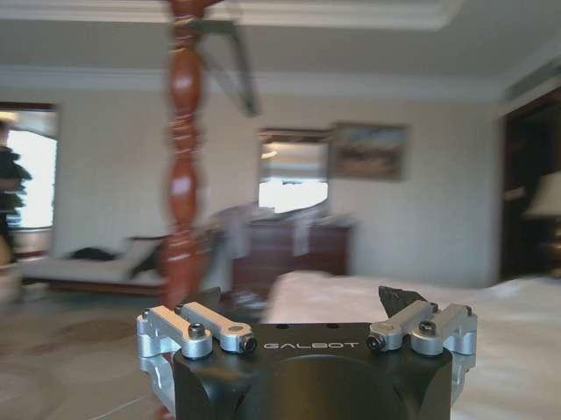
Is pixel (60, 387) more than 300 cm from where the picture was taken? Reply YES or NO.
NO

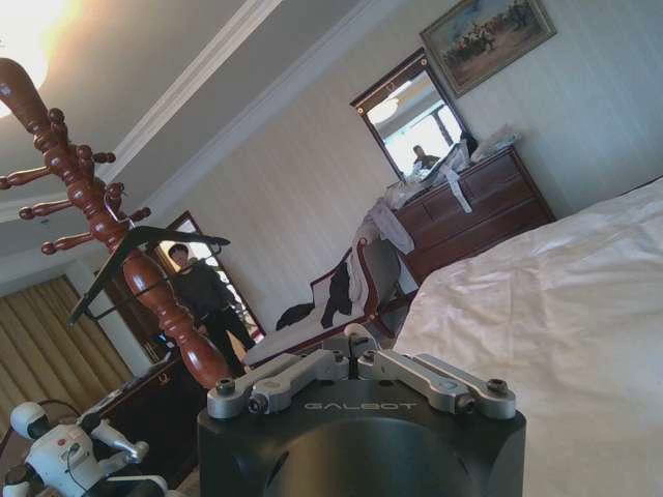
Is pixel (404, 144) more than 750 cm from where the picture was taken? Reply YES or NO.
NO

